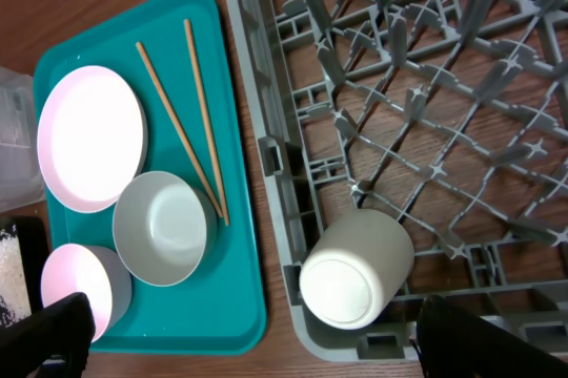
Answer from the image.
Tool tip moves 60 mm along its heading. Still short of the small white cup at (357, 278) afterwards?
yes

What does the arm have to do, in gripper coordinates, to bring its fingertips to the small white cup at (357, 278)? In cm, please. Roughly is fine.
The gripper should go 6 cm right, 7 cm down and 10 cm forward.

